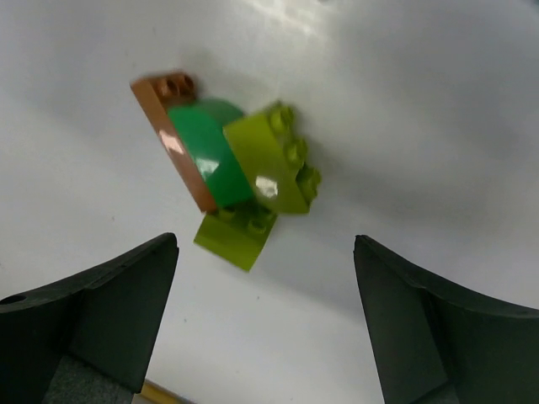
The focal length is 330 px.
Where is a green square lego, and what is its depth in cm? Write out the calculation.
Location: (270, 153)
Edges: (254, 114), (296, 213)
Size in the image = √((296 − 254)² + (213 − 114)²) = 108 px
True size ≈ 4.4 cm
Depth = focal length × true size / size in the image = 330 × 4.4 / 108 = 13.4 cm
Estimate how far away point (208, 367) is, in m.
0.250
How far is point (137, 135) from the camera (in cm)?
17.7
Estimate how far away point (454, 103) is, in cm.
13.7
